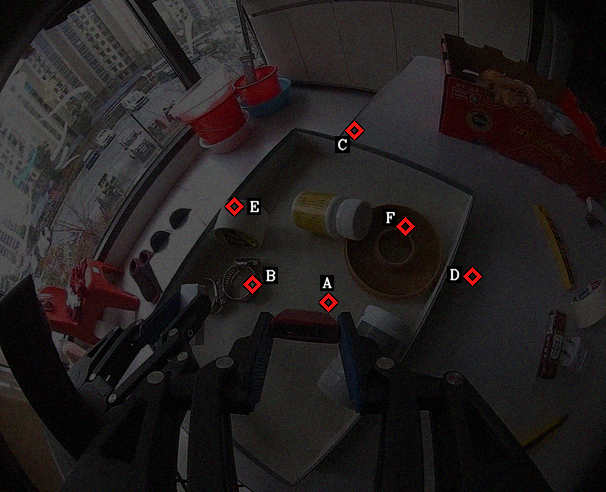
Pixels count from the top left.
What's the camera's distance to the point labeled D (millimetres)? about 168 millimetres
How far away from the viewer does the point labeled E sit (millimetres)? about 193 millimetres
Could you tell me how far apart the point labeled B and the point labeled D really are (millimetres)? about 202 millimetres
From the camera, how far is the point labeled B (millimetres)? about 214 millimetres
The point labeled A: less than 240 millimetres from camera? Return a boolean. true
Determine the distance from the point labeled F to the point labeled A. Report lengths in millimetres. about 91 millimetres
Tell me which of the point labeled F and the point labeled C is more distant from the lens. the point labeled C
